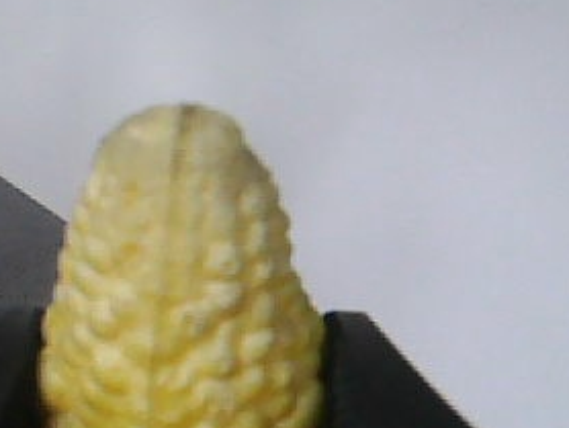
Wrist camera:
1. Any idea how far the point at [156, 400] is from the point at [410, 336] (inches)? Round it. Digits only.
24
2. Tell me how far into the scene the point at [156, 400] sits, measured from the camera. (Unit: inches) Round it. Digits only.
4
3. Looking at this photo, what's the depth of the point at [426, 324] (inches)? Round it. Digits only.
27
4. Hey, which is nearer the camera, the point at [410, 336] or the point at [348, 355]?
point at [348, 355]
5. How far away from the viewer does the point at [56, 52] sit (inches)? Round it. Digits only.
30
